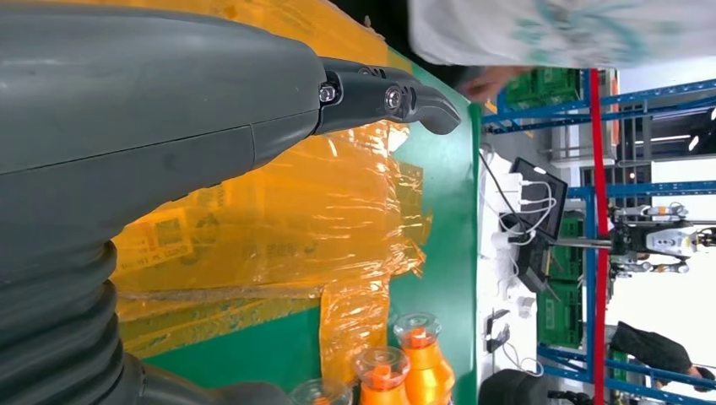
Which one is farther, camera-wise: the spot at pixel [164, 214] or the spot at pixel [288, 161]? Use a full sentence.
In this photo, of the spot at pixel [164, 214] and the spot at pixel [288, 161], the more distant one is the spot at pixel [288, 161].
how far between the spot at pixel [288, 161] and the spot at pixel [164, 214]
Use a full sentence.
The spot at pixel [288, 161] and the spot at pixel [164, 214] sit about 116 millimeters from each other.
